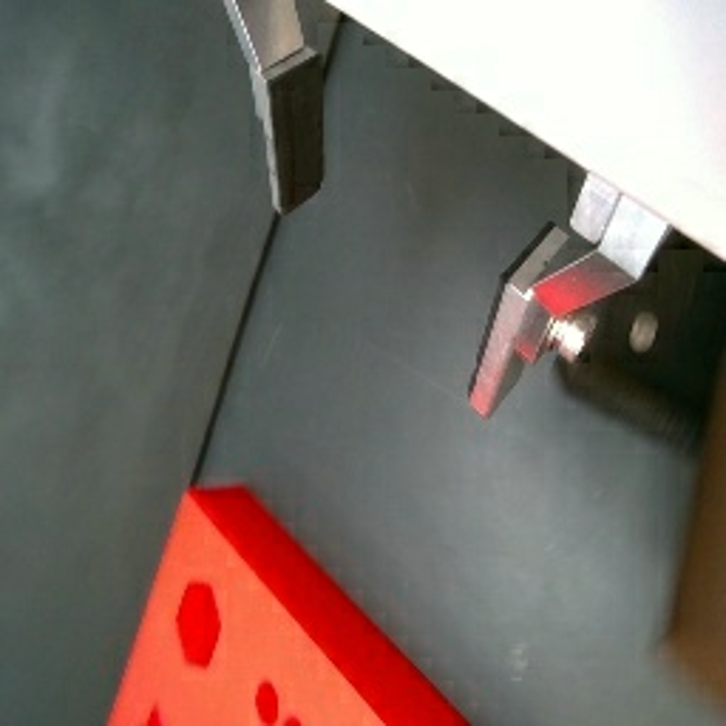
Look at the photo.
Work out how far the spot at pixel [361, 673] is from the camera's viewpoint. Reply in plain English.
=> That's 217 mm.
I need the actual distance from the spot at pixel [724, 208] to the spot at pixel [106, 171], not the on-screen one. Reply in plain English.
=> 312 mm or so.
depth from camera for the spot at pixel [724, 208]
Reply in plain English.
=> 60 mm.
